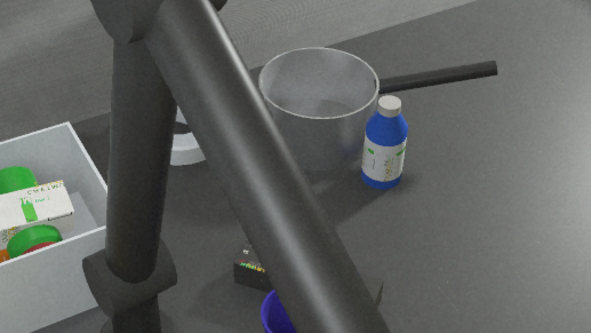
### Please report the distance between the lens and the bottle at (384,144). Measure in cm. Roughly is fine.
The bottle at (384,144) lies at roughly 117cm from the camera.

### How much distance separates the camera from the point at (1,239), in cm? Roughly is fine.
Measured from the camera, the point at (1,239) is 100cm away.

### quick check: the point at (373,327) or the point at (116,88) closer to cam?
In the depth comparison of the point at (373,327) and the point at (116,88), the closer one is the point at (373,327).

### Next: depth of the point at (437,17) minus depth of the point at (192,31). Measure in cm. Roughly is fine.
Relative to the point at (192,31), the point at (437,17) is further back by 100cm.

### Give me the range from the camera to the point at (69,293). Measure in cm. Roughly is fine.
The point at (69,293) lies at roughly 102cm from the camera.

